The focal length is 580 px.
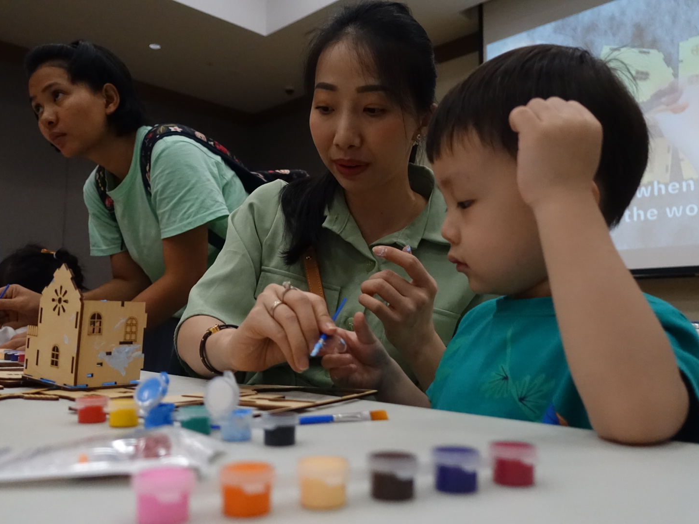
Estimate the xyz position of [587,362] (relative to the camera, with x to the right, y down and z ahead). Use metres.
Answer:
(0.18, 0.08, 0.46)

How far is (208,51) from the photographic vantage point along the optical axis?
3977 millimetres

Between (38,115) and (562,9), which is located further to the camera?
(562,9)

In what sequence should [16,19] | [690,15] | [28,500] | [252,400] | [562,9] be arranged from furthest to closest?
[16,19] > [562,9] > [690,15] > [252,400] > [28,500]

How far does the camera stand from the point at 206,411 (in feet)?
1.56

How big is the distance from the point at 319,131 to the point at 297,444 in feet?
2.10

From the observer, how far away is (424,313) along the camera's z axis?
82 centimetres

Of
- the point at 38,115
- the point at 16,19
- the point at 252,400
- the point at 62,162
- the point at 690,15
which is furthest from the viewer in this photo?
the point at 62,162

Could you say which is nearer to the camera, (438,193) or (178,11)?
(438,193)

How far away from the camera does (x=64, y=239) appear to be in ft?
14.0

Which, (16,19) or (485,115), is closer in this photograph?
(485,115)

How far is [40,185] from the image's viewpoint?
420 centimetres

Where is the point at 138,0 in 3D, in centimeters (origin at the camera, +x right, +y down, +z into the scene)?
(-121, -150, 330)

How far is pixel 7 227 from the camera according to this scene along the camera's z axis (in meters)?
4.03

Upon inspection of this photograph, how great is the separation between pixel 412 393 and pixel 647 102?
8.04 ft

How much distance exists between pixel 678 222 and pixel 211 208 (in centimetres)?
220

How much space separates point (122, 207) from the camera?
1.47 m

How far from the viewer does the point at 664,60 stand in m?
2.67

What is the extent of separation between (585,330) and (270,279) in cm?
65

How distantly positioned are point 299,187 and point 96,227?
76cm

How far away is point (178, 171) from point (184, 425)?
959 mm

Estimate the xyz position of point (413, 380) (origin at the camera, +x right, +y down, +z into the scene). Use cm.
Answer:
(10, 19, 93)

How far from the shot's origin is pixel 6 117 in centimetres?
404
